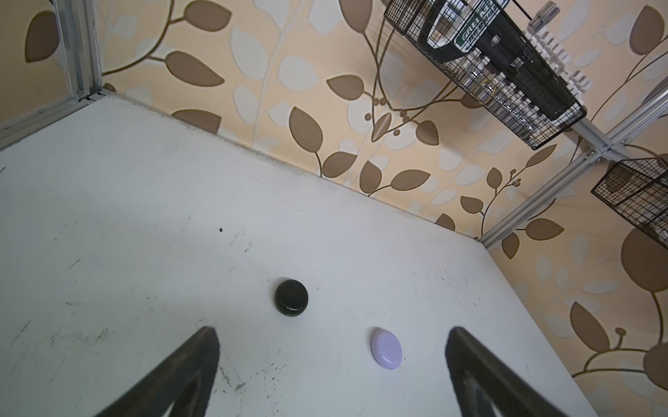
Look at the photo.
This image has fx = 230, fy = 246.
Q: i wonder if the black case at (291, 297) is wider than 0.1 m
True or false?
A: false
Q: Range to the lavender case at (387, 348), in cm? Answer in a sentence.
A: The lavender case at (387, 348) appears at a camera distance of 34.7 cm.
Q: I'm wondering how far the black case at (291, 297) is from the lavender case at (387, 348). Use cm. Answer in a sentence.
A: Between the lavender case at (387, 348) and the black case at (291, 297), the distance is 16.0 cm.
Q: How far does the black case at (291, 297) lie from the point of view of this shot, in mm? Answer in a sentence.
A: Seen from the camera, the black case at (291, 297) lies at a depth of 329 mm.
